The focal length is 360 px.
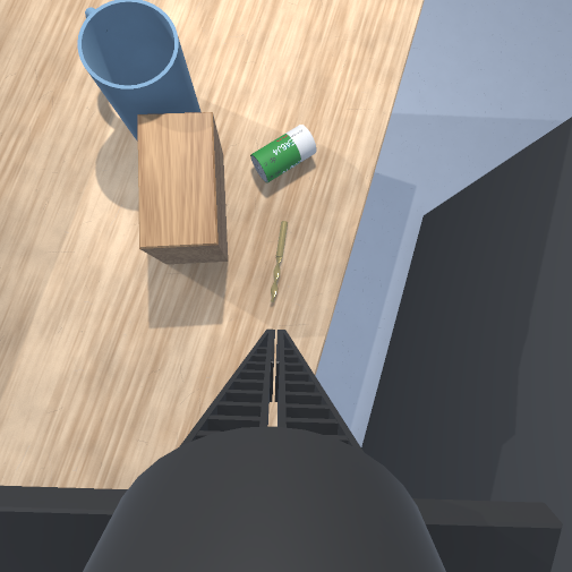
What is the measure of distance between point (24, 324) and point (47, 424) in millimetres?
100

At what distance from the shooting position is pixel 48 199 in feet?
1.217

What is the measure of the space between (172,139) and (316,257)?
178mm

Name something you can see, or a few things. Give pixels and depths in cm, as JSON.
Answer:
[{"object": "battery", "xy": [283, 153], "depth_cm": 35.7}, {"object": "block", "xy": [181, 188], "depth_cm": 29.5}, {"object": "mug", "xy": [136, 58], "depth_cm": 33.8}]

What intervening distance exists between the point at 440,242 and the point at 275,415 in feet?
2.731

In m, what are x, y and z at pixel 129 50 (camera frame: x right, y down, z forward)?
(-0.144, -0.217, 0.326)

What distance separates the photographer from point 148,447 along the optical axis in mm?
354

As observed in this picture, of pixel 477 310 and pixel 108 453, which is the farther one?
pixel 477 310

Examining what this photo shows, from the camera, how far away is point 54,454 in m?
0.348

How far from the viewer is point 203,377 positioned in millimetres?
363

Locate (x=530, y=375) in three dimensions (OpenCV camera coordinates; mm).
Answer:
(367, 134, 550)

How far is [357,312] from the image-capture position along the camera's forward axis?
118.0 centimetres

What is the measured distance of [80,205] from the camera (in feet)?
1.221

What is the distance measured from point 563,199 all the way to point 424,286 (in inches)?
18.64

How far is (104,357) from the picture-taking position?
35.9cm

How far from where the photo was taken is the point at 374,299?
1.187 meters
